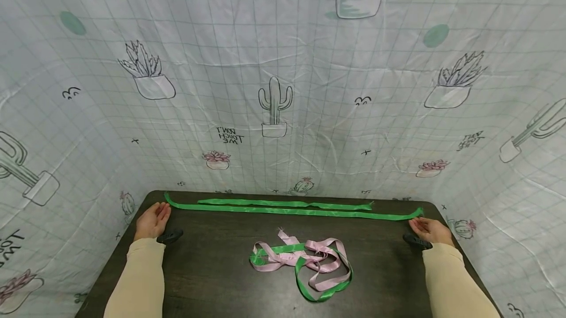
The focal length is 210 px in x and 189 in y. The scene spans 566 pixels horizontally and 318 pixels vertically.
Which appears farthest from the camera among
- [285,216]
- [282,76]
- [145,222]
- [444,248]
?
[285,216]

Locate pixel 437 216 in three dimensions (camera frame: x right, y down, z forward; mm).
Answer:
(524, 205, 685)

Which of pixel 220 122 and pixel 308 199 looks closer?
pixel 220 122

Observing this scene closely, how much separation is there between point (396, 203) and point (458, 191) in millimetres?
170

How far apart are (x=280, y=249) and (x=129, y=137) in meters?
0.522

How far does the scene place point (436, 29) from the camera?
33.8 centimetres

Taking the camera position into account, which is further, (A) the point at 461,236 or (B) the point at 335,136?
(A) the point at 461,236

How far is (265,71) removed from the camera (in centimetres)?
40.3

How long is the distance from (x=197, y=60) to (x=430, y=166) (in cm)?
63.4

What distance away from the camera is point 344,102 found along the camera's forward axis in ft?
1.407

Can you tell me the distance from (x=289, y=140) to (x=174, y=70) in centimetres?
29.7

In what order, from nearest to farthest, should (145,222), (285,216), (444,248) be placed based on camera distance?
(444,248) < (145,222) < (285,216)

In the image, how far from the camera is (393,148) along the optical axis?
543 millimetres

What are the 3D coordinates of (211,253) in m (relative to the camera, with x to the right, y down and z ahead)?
(-0.173, 0.290, 0.586)

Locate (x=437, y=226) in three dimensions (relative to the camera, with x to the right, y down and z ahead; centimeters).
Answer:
(42.7, 19.7, 55.9)

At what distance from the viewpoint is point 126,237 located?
612mm

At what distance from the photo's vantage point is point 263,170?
621 mm

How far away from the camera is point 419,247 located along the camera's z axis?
1.680 ft

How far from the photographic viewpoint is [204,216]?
0.665 meters

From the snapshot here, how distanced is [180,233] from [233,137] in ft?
1.005

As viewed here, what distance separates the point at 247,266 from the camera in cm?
56.2

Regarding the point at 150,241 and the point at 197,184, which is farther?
the point at 197,184

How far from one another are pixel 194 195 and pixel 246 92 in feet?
1.527
